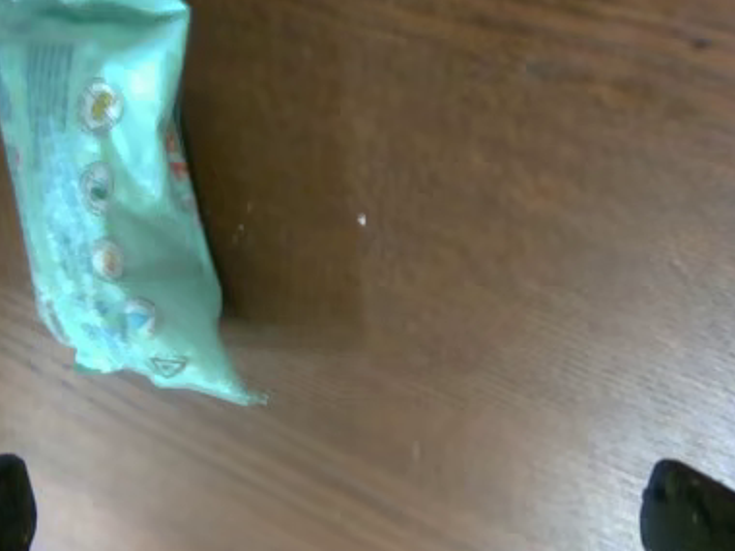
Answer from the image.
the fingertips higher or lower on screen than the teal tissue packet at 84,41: lower
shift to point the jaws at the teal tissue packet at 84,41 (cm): left 6.3, then up 5.6
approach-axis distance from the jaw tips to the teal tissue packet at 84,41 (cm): 9.1
